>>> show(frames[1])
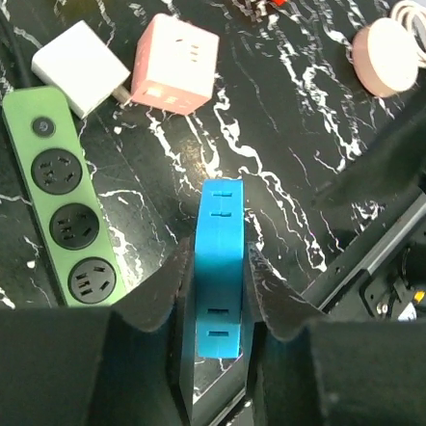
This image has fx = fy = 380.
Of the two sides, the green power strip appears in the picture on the left.
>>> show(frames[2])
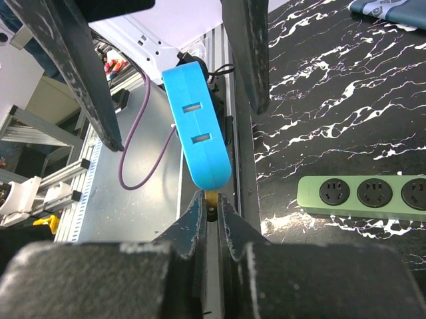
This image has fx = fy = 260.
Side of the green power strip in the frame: right.
